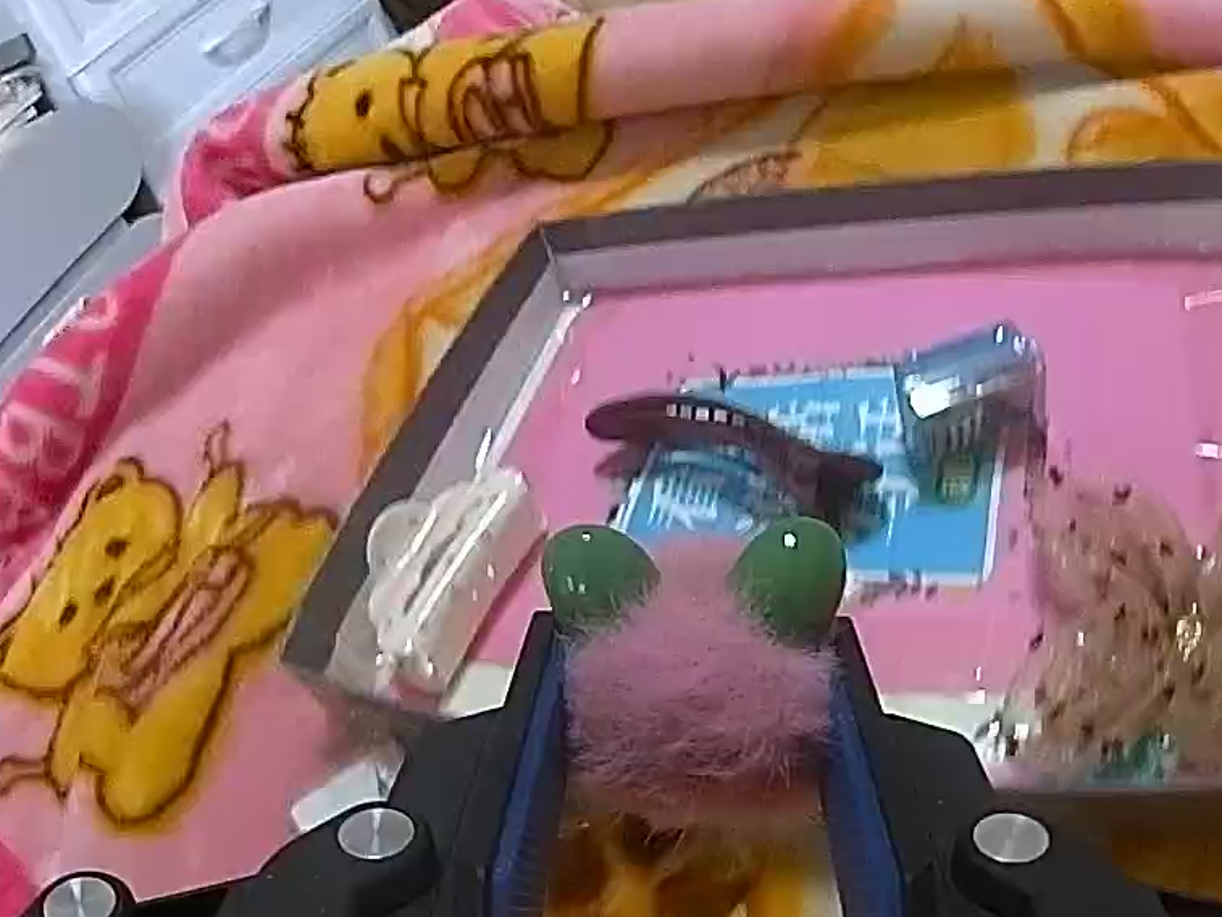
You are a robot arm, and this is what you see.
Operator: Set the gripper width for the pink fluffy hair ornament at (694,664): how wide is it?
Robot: I'd put it at 31 mm.
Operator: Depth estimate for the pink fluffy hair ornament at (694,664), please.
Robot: The camera is 111 mm from the pink fluffy hair ornament at (694,664).
